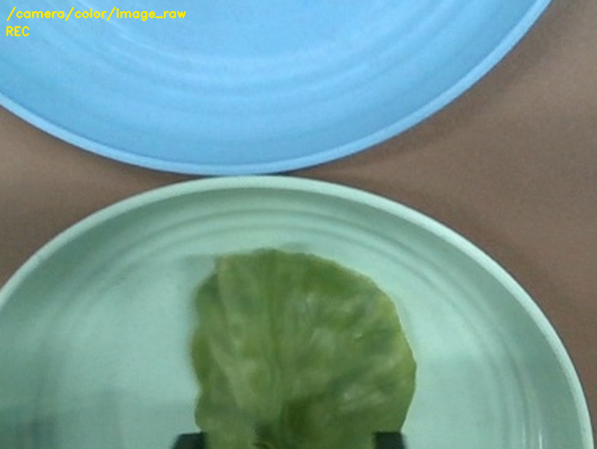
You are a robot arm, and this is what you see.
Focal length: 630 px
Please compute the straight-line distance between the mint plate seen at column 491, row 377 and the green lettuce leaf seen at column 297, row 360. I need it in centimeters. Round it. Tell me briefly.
I get 6 cm.

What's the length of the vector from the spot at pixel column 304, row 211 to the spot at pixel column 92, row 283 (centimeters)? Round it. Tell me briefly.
About 7 cm, straight-line.

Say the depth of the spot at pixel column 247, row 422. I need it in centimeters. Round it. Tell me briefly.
Maybe 18 cm.

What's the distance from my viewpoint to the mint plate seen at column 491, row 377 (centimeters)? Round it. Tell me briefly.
About 20 cm from the camera.

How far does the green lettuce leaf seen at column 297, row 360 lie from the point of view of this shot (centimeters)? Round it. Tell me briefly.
That's 19 cm.

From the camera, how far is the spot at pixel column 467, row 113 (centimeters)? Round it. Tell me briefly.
I'd estimate 18 cm.

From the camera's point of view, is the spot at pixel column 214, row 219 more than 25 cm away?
no

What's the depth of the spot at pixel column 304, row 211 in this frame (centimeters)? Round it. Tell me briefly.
Approximately 18 cm.

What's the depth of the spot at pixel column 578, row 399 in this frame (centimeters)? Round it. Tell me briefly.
Maybe 17 cm.

